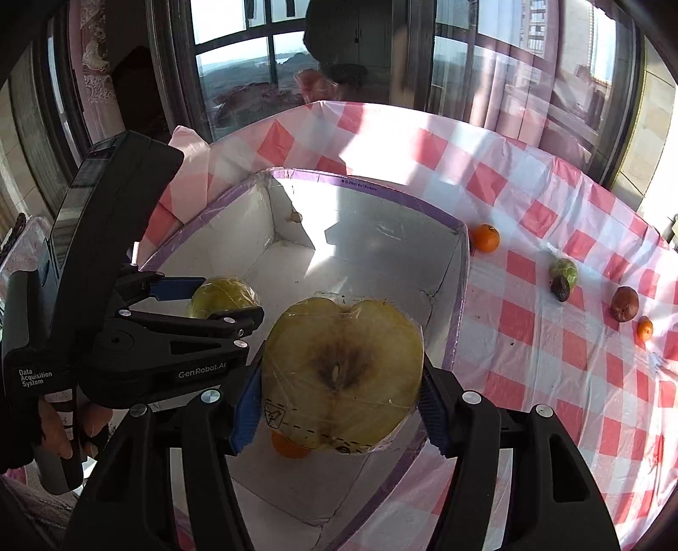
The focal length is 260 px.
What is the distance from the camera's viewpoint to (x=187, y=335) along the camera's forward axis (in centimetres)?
12.2

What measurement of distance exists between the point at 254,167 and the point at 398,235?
0.198 m

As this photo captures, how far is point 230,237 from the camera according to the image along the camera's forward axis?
0.958 ft

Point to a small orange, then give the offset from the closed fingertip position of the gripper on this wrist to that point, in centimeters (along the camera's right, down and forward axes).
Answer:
[290,448], offset (-4.1, 10.1, 5.3)

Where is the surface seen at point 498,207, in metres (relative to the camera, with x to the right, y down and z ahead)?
(0.256, -0.120, 0.353)

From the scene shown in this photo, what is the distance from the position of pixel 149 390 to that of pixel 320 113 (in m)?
0.418

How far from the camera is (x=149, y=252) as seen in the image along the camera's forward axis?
0.673 feet

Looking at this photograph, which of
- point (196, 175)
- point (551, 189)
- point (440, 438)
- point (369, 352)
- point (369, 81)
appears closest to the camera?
point (440, 438)

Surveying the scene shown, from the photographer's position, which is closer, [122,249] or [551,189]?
[122,249]

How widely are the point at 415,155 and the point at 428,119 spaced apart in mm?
63

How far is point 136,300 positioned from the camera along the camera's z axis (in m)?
0.149

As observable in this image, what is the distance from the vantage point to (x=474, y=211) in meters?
0.373

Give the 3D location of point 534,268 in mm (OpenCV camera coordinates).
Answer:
(316, -22, 338)

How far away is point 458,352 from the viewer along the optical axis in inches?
10.40

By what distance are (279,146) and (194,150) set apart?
0.137 meters

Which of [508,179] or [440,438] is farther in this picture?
[508,179]

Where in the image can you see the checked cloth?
(551, 403)

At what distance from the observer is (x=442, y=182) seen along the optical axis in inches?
14.51

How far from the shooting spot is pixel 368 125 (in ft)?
1.149
